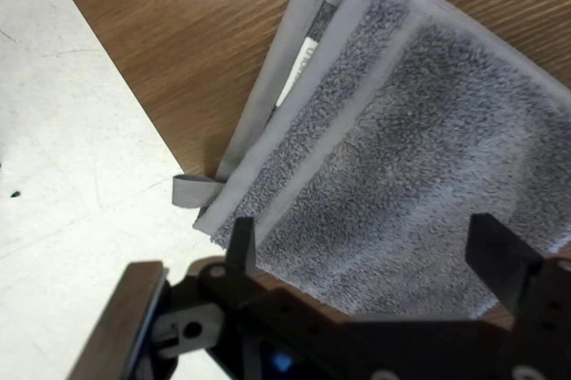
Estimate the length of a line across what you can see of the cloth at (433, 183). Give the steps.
Actual size ≈ 15.8 cm
Edge pixels: (348, 312), (520, 54)
Size in pixels = √((520 − 348)² + (312 − 54)²) = 310 px
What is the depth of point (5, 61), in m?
0.988
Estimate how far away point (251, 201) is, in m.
0.216
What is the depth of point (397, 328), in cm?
9.3
